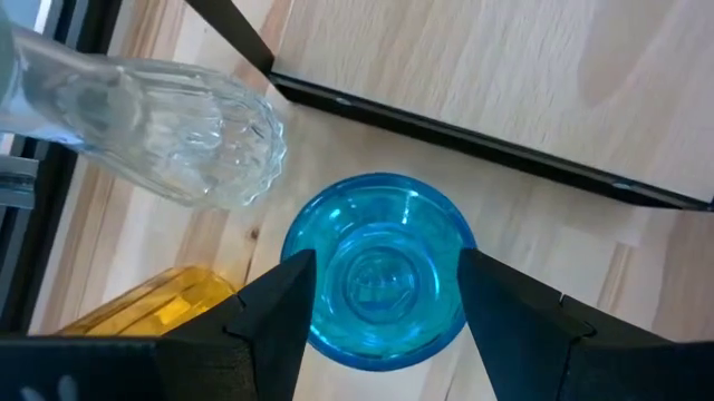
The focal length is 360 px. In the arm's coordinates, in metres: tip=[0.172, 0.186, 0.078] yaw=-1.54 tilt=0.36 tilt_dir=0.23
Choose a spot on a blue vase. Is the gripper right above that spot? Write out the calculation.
Blue vase: pixel (379, 267)
Going straight down, the gripper lands at: (392, 259)
Error right in the picture ≈ -0.004 m
Error up in the picture ≈ -0.003 m
Picture right, in the arm's axes = (cos(yaw), sin(yaw)) = (cos(-1.54), sin(-1.54)) = (0.031, -1.000)
Picture up, in the arm's axes = (-sin(yaw), cos(yaw)) = (1.000, 0.031)
Move = error right × picture right + error up × picture up = -0.004 × (0.031, -1.000) + (-0.003) × (1.000, 0.031) = (-0.003, 0.004) m
Goal = tip + move = (0.172, 0.186) + (-0.003, 0.004) = (0.169, 0.190) m
Length of the move = √((-0.003)² + 0.004²) = 0.005 m
Lined up (within 0.02 m)? 0.005 < 0.02, so yes
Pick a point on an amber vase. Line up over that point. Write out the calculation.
Amber vase: pixel (152, 302)
Going straight down, the gripper lands at: (392, 259)
Error right in the picture ≈ -0.103 m
Error up in the picture ≈ -0.022 m
Picture right, in the arm's axes = (cos(yaw), sin(yaw)) = (cos(-1.54), sin(-1.54)) = (0.031, -1.000)
Picture up, in the arm's axes = (-sin(yaw), cos(yaw)) = (1.000, 0.031)
Move = error right × picture right + error up × picture up = -0.103 × (0.031, -1.000) + (-0.022) × (1.000, 0.031) = (-0.025, 0.102) m
Goal = tip + move = (0.172, 0.186) + (-0.025, 0.102) = (0.147, 0.288) m
Length of the move = √((-0.025)² + 0.102²) = 0.105 m
Lined up before the move (within 0.02 m)? 0.105 ≥ 0.02, so no
